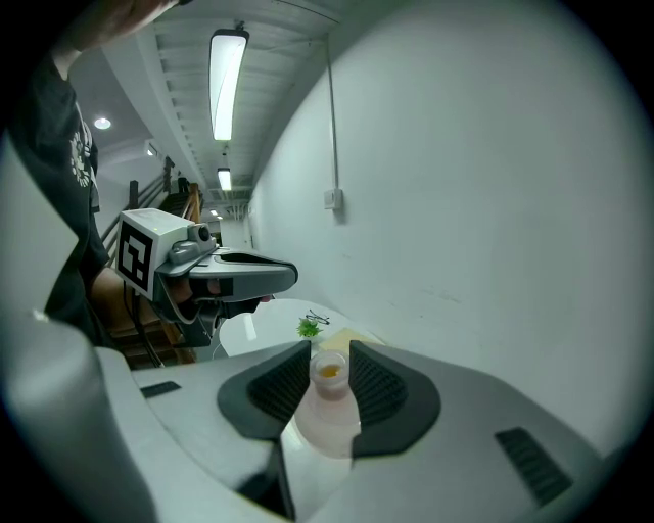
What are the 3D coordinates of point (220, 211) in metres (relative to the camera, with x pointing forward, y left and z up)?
(3.678, 3.002, 1.397)

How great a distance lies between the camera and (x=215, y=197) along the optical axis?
3309mm

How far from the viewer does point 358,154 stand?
1.704ft

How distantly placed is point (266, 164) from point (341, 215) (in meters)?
1.708

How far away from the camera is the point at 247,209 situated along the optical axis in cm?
368.0

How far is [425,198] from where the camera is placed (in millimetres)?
355

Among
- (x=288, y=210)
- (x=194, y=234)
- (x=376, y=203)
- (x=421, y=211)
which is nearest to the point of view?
(x=194, y=234)

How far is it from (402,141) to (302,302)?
3.027 ft

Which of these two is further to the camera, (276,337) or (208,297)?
(276,337)

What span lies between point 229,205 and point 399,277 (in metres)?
4.566

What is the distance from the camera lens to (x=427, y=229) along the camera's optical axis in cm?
36.9

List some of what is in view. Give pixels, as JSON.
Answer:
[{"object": "small container", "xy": [328, 408]}]

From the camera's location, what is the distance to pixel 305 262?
1095 mm

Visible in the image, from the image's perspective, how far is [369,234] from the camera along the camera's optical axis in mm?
554

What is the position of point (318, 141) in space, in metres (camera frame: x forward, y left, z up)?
(0.718, 0.053, 0.661)

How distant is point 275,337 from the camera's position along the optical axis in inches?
24.29

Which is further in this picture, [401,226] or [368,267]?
[368,267]

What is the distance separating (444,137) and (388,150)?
0.179 meters
